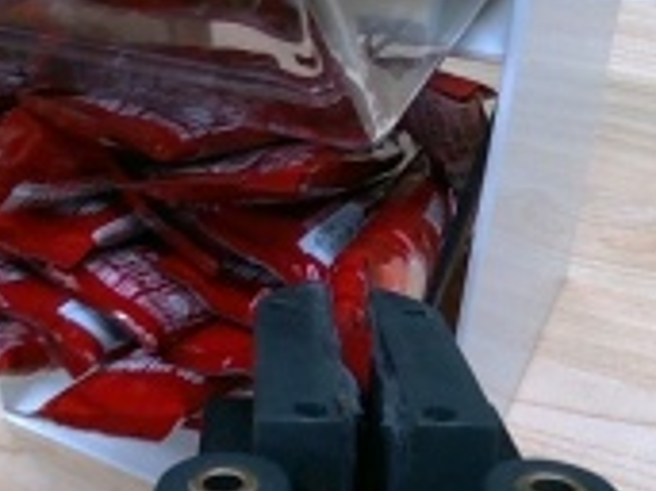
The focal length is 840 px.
Please compare the point at x=558, y=70 and the point at x=458, y=389 and say which is nearer to the camera.

point at x=458, y=389

The red packets located at x=93, y=255 or the point at x=109, y=116: which one is farther away from the camera?

red packets located at x=93, y=255

does the point at x=5, y=159 sit further than 200 millimetres away from the lens
Yes or no?

No.

What's the z-distance of the point at x=588, y=293 from the camera? I need it in millimetres.

271

From this vantage point, how far off is the point at x=569, y=412? I need it in millimetres.

236

Tell me the distance from the camera to the point at x=1, y=155. I need it in millimetres.

128

How far is the point at x=109, y=116 away from the red packets located at x=93, y=255? I need it in millimetres.

31

Now find how far the point at x=458, y=389 is from the point at x=1, y=155. I need it in millimetres.

83

